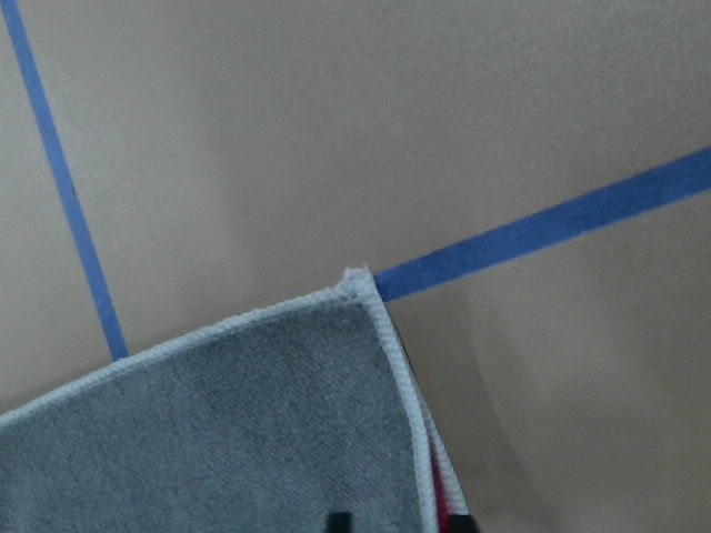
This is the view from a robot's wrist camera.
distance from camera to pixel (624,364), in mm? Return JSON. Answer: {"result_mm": 140}
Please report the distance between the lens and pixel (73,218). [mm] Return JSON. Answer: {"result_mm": 227}
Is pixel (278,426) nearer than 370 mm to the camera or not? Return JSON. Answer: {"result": true}
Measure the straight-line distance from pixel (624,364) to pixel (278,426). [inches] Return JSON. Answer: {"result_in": 4.5}
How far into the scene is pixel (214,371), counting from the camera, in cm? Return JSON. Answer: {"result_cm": 19.0}
